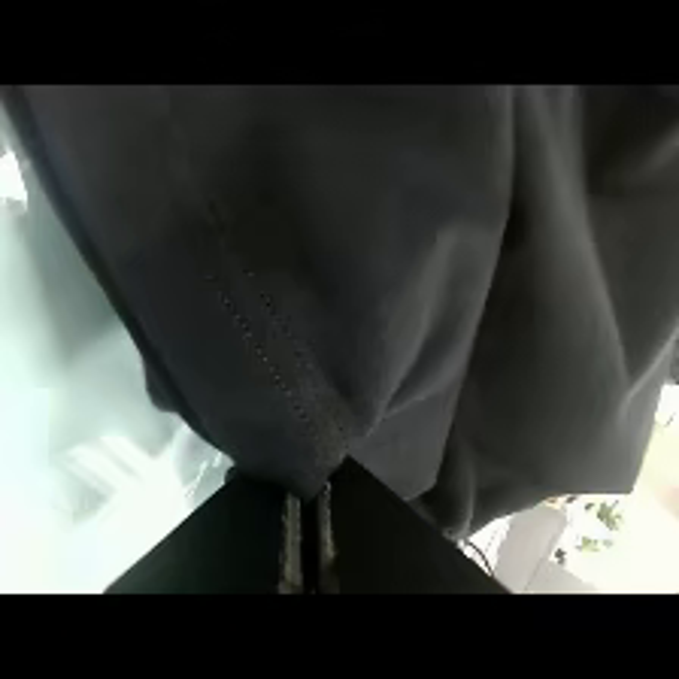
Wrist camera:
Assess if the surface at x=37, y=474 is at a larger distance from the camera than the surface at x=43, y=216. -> Yes.
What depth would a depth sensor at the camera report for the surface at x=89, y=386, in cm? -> 14.8
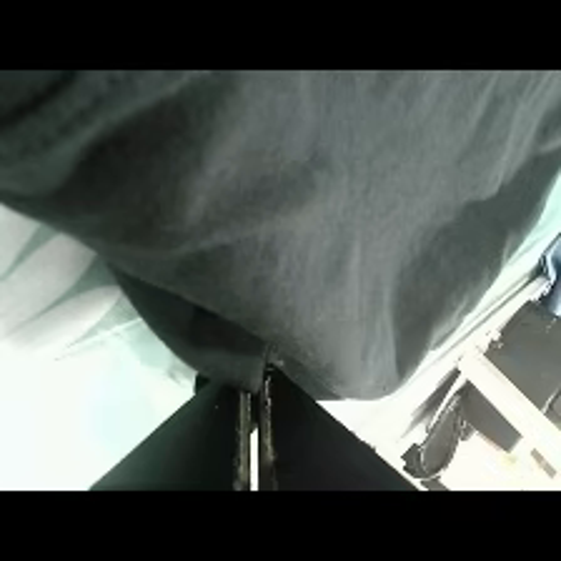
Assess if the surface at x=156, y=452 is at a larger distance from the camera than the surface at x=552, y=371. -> No.
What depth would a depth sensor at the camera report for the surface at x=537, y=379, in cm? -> 57.3
